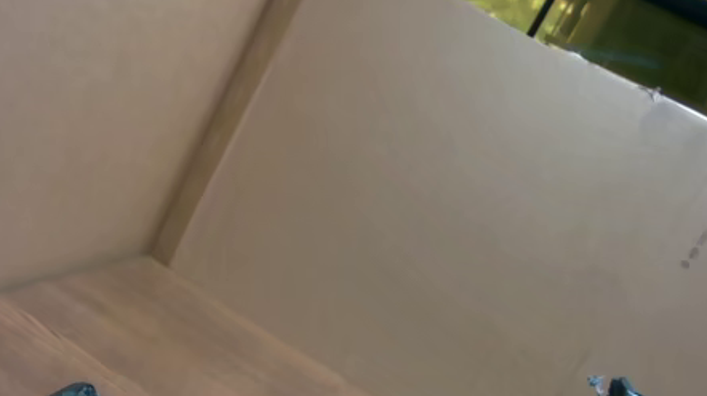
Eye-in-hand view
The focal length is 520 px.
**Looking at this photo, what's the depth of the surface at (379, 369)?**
40.5 in

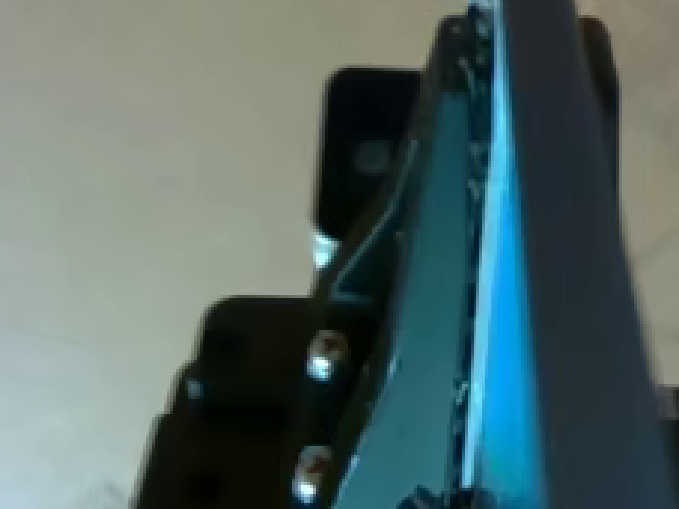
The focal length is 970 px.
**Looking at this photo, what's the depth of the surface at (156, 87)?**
32.9 in

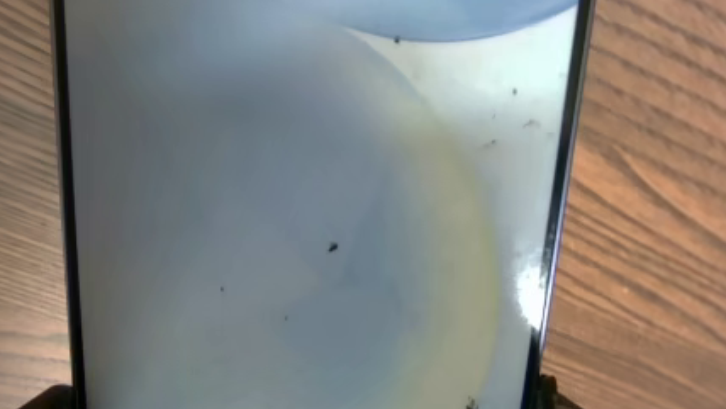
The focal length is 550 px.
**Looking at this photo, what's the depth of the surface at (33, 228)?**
7.0 in

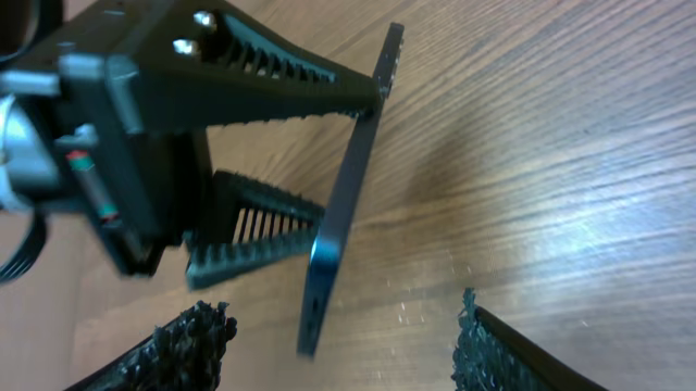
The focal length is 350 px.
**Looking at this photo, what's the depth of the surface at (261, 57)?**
4.9 in

